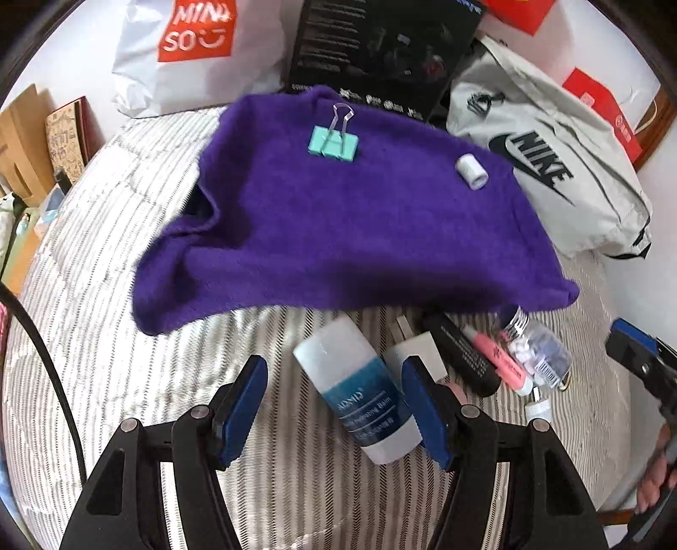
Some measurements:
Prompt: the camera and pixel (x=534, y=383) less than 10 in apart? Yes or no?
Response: yes

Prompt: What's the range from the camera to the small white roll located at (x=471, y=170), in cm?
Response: Looks like 23.9 cm.

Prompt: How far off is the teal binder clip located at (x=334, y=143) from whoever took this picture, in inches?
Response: Its depth is about 8.3 in.

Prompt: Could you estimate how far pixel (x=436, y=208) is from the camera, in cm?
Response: That's 21.9 cm.

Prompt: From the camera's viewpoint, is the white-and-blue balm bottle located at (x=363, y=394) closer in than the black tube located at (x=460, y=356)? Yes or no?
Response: yes

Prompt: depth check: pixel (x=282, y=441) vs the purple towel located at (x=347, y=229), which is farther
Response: I think the purple towel located at (x=347, y=229).

